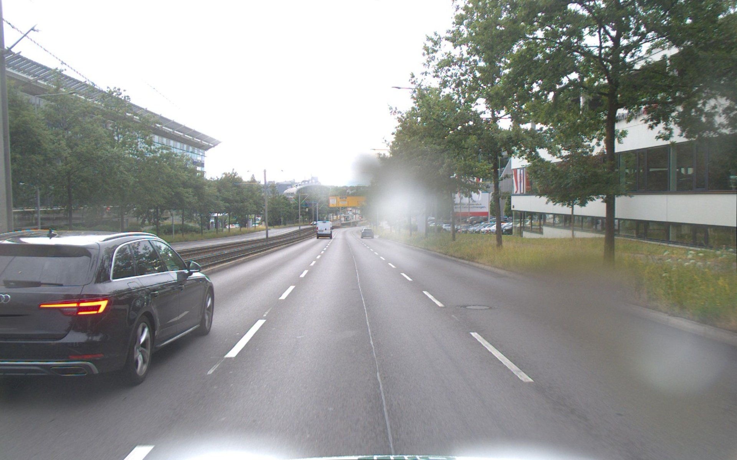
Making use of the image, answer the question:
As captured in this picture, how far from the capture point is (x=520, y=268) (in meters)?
19.4

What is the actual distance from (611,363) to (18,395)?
5.91 metres

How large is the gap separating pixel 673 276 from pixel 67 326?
39.4ft

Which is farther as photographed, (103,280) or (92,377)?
(103,280)

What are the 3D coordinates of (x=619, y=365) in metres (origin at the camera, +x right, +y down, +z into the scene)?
(2.73, 1.49, 6.90)

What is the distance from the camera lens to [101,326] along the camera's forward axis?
4.90 m

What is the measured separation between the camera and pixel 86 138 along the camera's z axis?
5360 cm

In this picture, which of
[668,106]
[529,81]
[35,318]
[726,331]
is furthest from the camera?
[529,81]

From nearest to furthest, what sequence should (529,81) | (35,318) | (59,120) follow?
(35,318)
(529,81)
(59,120)

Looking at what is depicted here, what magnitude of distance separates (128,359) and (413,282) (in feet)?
39.7

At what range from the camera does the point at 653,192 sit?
35.5 meters

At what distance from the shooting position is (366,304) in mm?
12351

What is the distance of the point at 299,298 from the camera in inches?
529

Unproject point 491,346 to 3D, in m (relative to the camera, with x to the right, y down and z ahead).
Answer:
(1.53, 1.49, 8.05)

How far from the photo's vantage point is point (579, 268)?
52.2 feet

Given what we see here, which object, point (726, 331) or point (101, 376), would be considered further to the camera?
point (726, 331)

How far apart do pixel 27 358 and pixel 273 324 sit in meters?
5.50

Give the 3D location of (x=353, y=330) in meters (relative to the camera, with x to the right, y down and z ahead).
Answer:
(-0.32, 1.48, 9.26)

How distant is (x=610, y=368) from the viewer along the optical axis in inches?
269

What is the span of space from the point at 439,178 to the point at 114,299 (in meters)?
33.9

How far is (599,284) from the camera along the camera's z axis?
44.9ft

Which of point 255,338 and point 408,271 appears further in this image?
point 408,271

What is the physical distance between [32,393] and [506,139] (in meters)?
21.1
